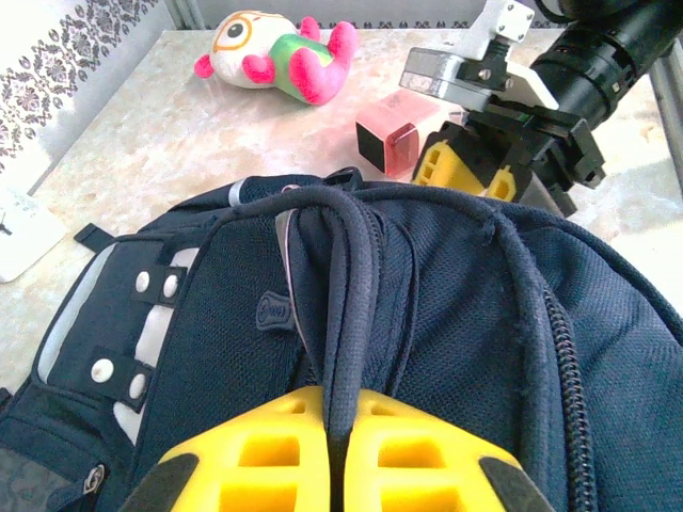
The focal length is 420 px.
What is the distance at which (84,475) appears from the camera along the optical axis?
0.822 ft

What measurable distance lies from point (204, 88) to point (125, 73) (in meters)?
0.16

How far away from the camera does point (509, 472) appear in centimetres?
6.0

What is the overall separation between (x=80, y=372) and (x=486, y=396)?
27.2cm

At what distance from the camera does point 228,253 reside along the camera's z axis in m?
0.16

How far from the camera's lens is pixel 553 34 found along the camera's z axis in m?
0.55

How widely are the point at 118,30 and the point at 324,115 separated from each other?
14.45 inches

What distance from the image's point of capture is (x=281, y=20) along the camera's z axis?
52.5cm

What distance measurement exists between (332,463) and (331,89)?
500mm

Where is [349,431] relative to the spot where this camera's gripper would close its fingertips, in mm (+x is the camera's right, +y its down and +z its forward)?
(2, -4, -21)

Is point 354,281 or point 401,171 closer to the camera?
point 354,281

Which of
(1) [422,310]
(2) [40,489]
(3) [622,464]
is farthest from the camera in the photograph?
(2) [40,489]

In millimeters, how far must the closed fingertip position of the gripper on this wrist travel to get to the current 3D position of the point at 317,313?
24

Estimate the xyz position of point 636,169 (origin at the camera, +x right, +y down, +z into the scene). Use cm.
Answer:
(29.8, -8.9, 41.0)

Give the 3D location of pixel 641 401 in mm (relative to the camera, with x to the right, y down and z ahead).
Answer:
(70, 32, 95)

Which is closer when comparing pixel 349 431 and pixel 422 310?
pixel 349 431

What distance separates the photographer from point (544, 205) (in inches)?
9.61

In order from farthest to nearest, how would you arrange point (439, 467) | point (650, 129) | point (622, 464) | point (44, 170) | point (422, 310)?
point (44, 170) → point (650, 129) → point (422, 310) → point (622, 464) → point (439, 467)

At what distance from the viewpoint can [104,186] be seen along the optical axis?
1.643ft

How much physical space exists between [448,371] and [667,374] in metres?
0.05

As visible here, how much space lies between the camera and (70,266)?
436 millimetres

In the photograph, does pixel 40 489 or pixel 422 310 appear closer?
pixel 422 310

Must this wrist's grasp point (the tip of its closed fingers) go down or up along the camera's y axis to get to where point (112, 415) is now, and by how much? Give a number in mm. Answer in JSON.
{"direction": "down", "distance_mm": 59}

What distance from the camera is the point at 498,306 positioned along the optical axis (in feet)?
0.36

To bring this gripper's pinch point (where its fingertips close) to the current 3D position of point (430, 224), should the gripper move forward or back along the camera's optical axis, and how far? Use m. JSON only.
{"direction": "forward", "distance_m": 0.036}

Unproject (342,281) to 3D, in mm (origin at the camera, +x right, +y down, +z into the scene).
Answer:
(2, 5, 89)

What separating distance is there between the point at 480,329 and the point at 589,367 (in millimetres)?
26
